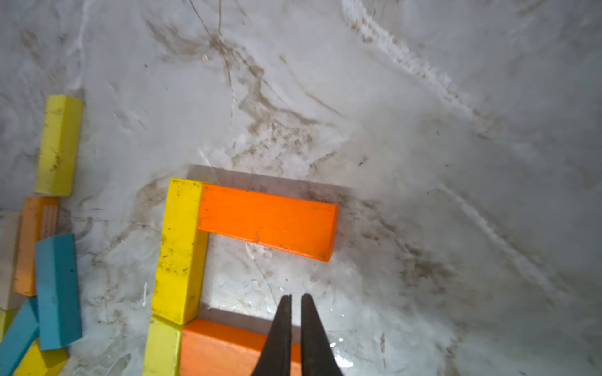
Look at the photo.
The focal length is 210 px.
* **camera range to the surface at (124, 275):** 7.0 inches
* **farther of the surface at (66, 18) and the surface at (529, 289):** the surface at (66, 18)
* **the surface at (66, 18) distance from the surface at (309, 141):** 12.3 inches
